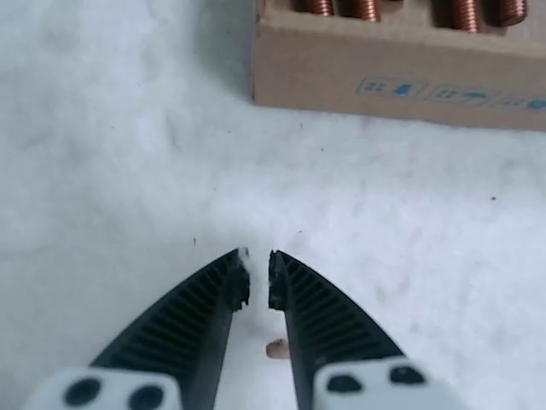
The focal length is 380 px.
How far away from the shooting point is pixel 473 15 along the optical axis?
16.9cm

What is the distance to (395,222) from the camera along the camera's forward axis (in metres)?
0.169

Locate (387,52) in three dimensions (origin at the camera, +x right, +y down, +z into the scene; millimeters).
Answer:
(32, -45, 113)

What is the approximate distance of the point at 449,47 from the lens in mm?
109

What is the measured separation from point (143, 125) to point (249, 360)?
0.108m

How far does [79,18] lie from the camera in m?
0.165

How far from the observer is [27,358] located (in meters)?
0.152

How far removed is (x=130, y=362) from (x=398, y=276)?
0.118m

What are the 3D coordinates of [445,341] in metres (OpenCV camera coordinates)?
(0.072, 0.059, 0.167)

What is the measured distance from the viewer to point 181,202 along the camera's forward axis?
162 millimetres

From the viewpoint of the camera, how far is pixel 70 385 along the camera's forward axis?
0.239 feet

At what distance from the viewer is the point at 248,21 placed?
0.559ft

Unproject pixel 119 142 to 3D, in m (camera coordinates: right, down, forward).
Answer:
(-0.067, -0.026, 0.162)

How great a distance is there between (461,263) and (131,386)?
146 mm

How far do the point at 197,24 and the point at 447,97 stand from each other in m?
0.109

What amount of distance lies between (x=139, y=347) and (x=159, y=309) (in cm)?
1.4

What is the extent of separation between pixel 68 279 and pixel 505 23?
22.0 cm

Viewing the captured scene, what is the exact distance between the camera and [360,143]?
17.1cm
